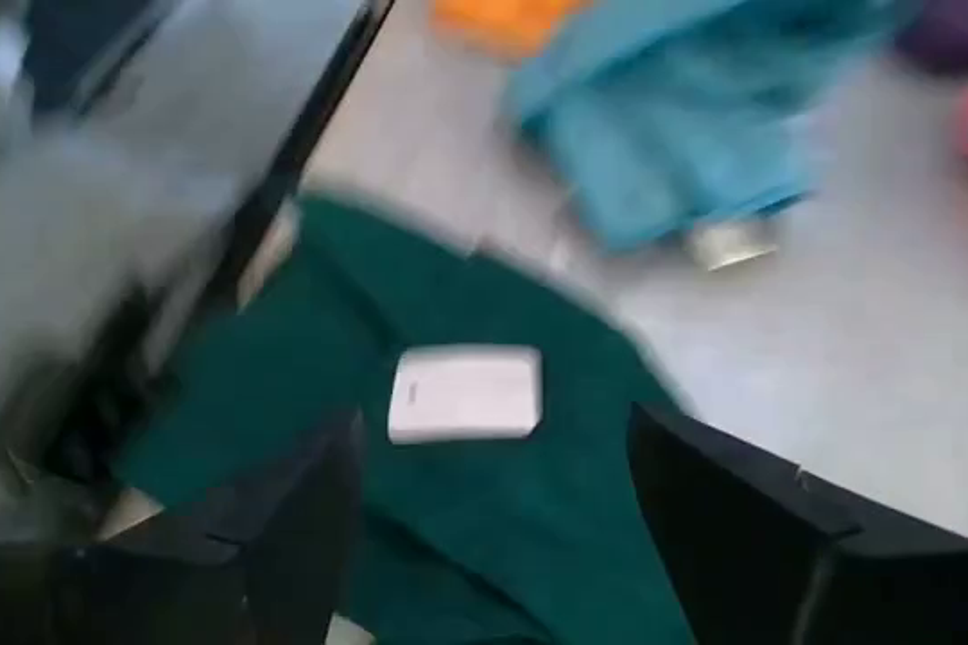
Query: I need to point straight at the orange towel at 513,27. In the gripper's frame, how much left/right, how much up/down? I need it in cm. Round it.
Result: Move 3 cm right and 10 cm up.
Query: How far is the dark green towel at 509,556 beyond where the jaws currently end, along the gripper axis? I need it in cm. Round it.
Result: The dark green towel at 509,556: 3 cm.
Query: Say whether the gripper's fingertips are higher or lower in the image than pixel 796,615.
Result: In the image, the gripper's fingertips appear higher than pixel 796,615.
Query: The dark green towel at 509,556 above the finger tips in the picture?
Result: No.
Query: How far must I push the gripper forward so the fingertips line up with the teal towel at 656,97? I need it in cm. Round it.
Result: Something like 15 cm.
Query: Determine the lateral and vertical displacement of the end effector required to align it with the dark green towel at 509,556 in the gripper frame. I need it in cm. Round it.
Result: It's 1 cm right and 6 cm down.
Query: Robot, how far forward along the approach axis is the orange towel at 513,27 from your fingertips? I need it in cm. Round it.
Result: Approx. 26 cm.
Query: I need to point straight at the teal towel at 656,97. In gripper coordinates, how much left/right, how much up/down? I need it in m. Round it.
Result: Move 0.07 m right and 0.06 m up.
